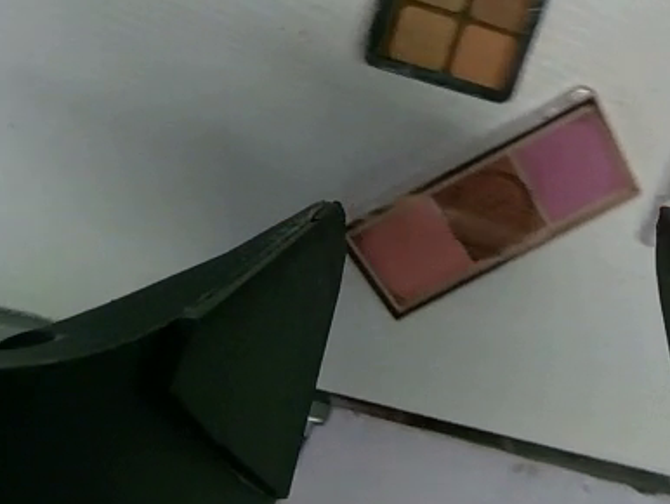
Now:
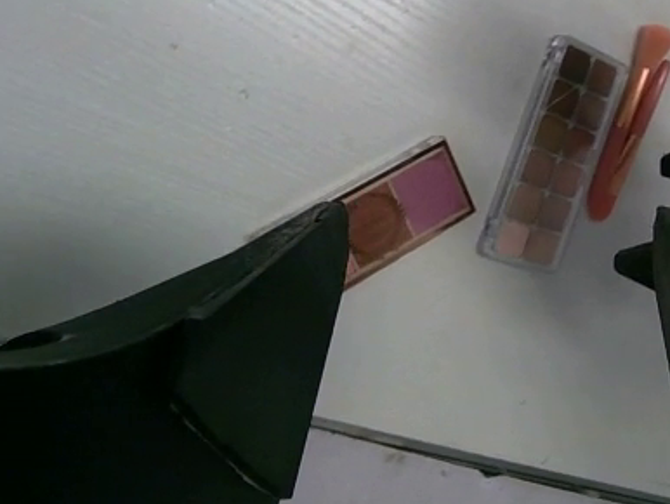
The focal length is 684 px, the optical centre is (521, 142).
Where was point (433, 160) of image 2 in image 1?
[575, 125]
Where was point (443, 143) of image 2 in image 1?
[591, 100]
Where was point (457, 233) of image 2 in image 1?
[614, 221]
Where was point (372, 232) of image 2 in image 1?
[489, 219]
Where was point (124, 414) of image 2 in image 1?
on the gripper
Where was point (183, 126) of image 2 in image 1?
[228, 83]
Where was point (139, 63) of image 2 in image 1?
[160, 2]
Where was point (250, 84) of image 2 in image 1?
[311, 23]
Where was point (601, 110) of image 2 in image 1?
out of view
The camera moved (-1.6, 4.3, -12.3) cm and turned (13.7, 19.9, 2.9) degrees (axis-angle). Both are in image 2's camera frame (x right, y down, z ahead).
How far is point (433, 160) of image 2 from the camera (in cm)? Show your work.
Same point in image 1: (575, 125)
Lens distortion: small
Corrected for the turn = (575, 125) rotated by (-13.7, -19.9, -2.9) degrees = (333, 298)
Parallax in y = 298 - 160 = 138 px
Pixels from centre = 298 - 142 = 156 px
Depth = (focal length · move down - pixels from centre · move ahead) / parallax = (684 · 4.3 - 156 · (-12.3)) / 138 = (2941.2 - (-1918.8)) / 138 = 4860 / 138 = 35.2 cm
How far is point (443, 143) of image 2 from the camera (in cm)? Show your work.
Same point in image 1: (591, 100)
Lens distortion: small
Corrected for the turn = (591, 100) rotated by (-13.7, -19.9, -2.9) degrees = (350, 270)
Parallax in y = 270 - 143 = 127 px
Pixels from centre = 270 - 142 = 128 px
Depth = (focal length · move down - pixels from centre · move ahead) / parallax = (684 · 4.3 - 128 · (-12.3)) / 127 = (2941.2 - (-1574.4)) / 127 = 4515.6 / 127 = 35.6 cm
